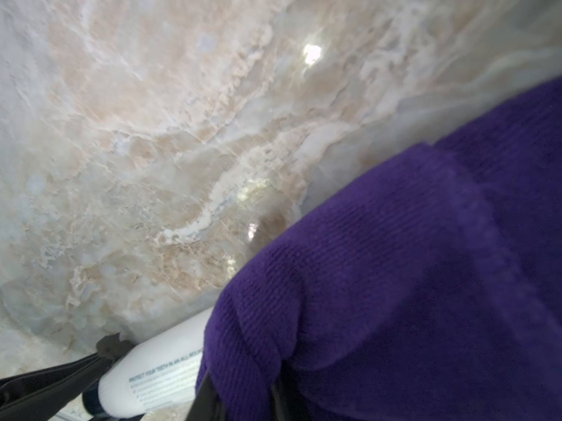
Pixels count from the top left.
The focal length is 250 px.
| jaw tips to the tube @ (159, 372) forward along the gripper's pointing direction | 1.4 cm. |
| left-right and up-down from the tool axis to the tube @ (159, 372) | Left: 4.7 cm, down: 2.6 cm. |
